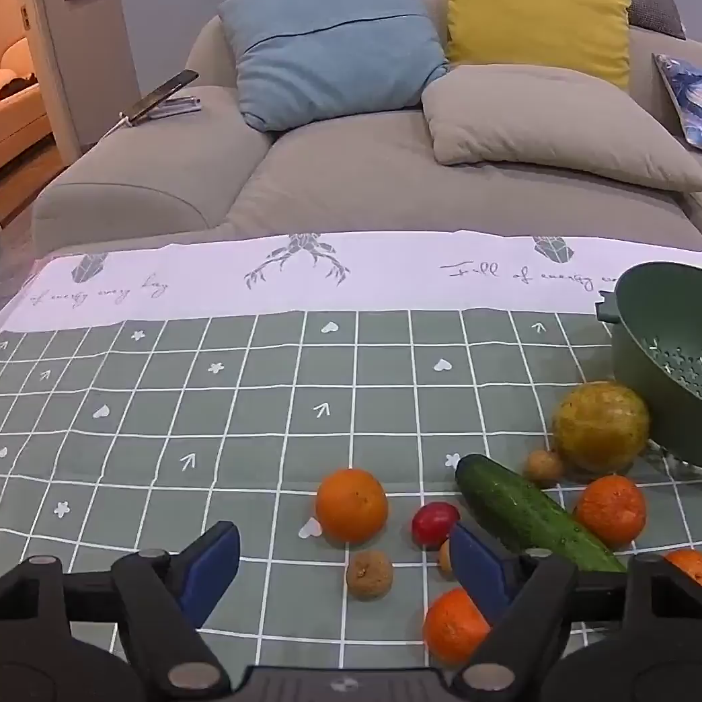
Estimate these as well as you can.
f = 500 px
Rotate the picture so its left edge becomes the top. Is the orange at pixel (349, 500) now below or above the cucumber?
Above
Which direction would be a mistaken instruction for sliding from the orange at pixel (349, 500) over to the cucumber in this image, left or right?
Left
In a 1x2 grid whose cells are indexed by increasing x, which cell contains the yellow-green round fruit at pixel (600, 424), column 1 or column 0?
Column 1
